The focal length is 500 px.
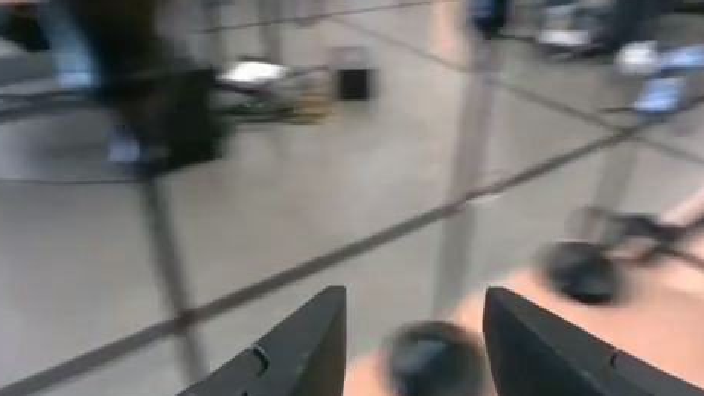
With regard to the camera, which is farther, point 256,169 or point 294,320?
point 256,169

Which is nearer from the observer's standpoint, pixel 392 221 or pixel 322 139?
pixel 392 221

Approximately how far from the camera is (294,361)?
7.0cm

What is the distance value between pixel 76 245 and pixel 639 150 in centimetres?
288.8

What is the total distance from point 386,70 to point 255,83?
114.4cm

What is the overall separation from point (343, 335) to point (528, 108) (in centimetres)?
341.8

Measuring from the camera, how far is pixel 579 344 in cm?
7.4

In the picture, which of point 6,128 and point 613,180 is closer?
point 613,180

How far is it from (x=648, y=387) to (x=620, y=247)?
2.189 feet

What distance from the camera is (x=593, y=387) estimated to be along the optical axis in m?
0.06

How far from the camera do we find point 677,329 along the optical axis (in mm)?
334

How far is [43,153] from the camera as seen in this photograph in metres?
2.68

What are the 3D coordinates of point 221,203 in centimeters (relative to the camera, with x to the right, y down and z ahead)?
(-59.6, 2.7, 229.7)

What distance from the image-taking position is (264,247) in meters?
2.02

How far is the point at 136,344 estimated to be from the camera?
1593 mm

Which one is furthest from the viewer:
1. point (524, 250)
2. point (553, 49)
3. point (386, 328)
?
point (553, 49)

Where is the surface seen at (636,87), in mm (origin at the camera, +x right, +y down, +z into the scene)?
(1823, -709, 3106)

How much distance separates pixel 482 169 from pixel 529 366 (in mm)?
2572

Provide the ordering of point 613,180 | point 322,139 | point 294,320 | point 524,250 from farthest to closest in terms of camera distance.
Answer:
point 322,139 → point 613,180 → point 524,250 → point 294,320

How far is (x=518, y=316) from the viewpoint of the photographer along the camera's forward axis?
0.286 feet

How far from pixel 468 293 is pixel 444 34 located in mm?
3496

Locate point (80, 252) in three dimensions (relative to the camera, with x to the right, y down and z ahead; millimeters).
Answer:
(-1084, 218, 1997)

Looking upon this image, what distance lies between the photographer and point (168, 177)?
2.49m
